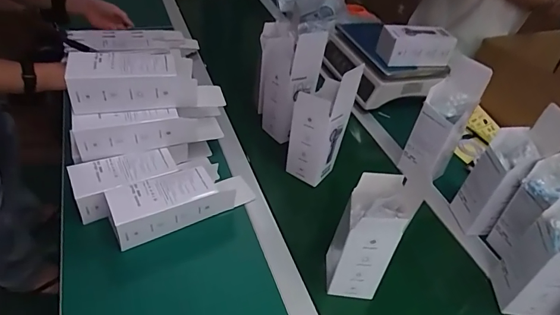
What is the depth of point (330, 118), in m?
0.704
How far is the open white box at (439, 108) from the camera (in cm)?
76.1
